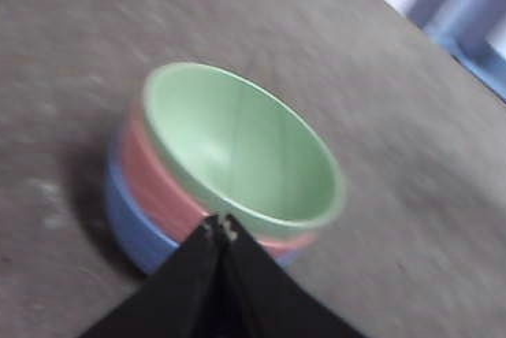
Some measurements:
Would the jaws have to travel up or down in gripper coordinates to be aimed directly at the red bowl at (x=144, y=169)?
down

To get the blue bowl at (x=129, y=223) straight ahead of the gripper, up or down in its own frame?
down

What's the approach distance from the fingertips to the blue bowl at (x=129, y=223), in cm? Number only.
20.9

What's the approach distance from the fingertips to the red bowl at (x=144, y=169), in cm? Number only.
21.3

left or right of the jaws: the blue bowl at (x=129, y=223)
left

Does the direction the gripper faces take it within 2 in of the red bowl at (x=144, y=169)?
No.

